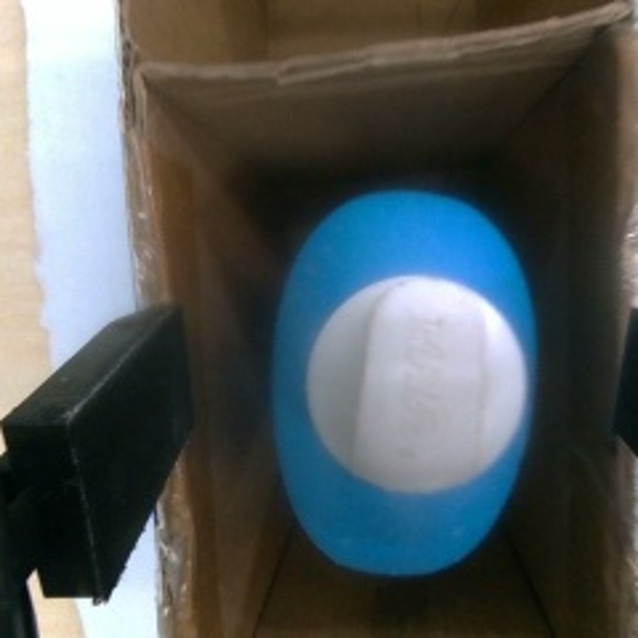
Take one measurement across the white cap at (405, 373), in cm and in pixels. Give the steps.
Actual span ≈ 3.3 cm
Edge pixels: (340, 308), (494, 462)
Apparent span = √((494 − 340)² + (462 − 308)²) = 218 px
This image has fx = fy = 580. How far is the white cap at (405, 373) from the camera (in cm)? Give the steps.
Distance from the camera = focal length × actual span ÷ apparent span = 580 × 3.3 ÷ 218 = 8.8 cm
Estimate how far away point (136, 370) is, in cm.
8.2
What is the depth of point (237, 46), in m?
0.204
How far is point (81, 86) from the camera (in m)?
0.283
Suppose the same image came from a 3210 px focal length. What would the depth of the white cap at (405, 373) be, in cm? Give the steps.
Distance from the camera = focal length × actual span ÷ apparent span = 3210 × 3.3 ÷ 218 = 48.6 cm
